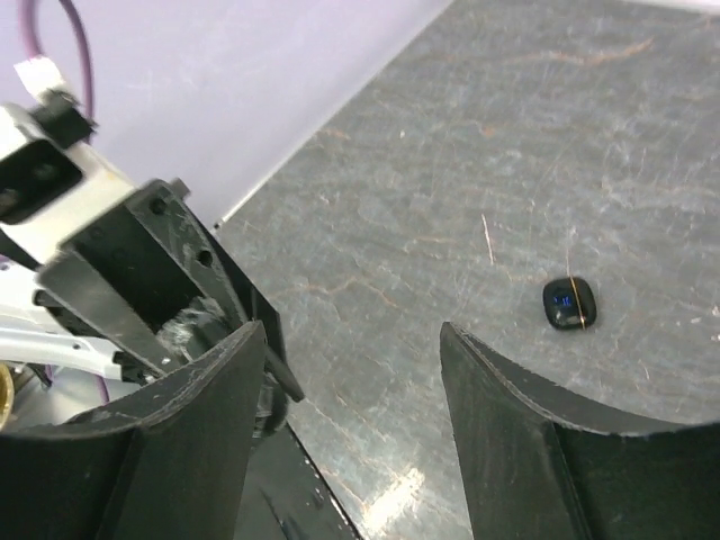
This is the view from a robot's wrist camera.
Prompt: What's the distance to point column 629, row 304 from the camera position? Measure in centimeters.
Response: 41.1 centimeters

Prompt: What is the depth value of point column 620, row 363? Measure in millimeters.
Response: 391 millimeters

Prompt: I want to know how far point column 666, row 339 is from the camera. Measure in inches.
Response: 15.2 inches

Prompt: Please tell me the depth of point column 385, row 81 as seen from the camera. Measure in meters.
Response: 0.726 meters

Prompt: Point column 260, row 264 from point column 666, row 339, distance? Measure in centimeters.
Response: 49.3 centimeters

